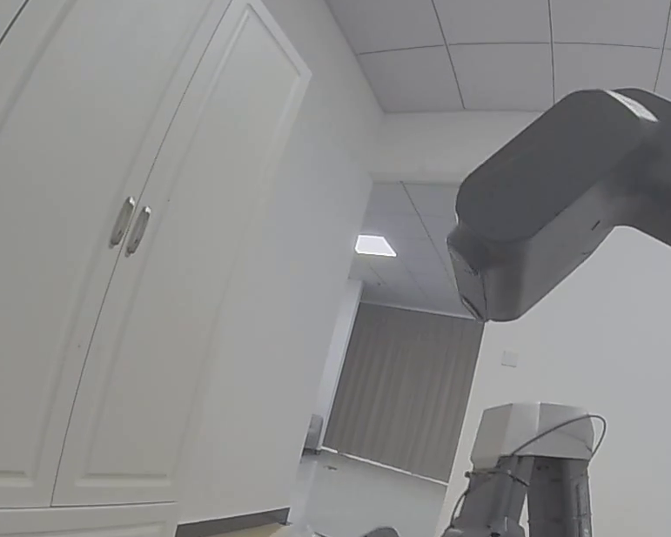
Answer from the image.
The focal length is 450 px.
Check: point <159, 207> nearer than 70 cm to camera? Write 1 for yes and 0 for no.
0
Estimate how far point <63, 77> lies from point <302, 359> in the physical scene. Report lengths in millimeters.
That's roughly 2132 mm.
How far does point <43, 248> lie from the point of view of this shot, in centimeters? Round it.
It's 74 cm away.
